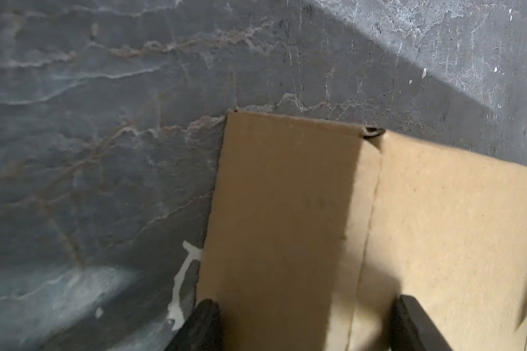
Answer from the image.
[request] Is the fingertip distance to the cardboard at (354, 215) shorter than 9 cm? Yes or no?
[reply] yes
